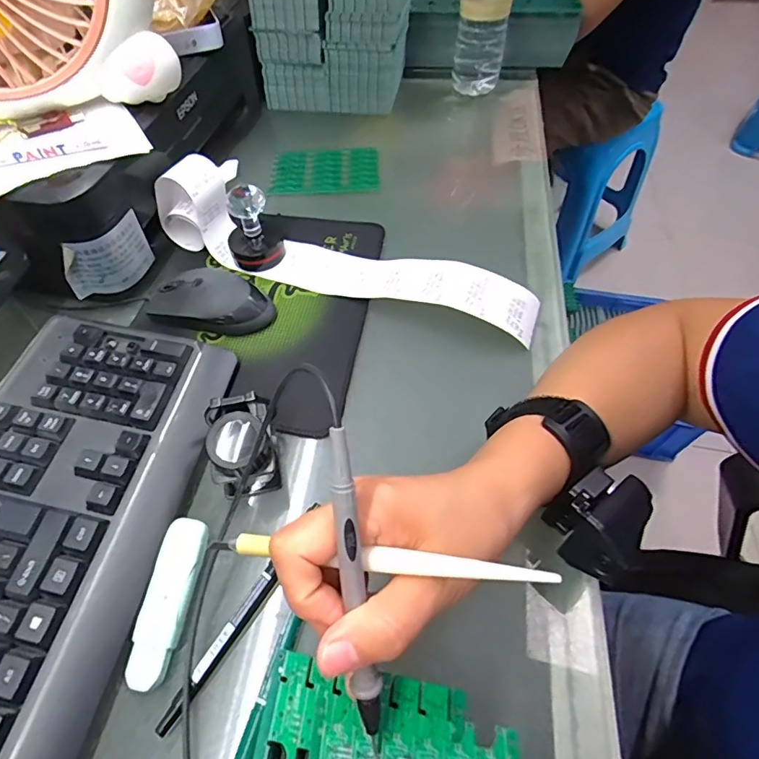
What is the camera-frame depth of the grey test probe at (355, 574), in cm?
19.8
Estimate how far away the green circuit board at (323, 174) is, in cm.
56.8
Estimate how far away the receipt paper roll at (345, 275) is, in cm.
44.2
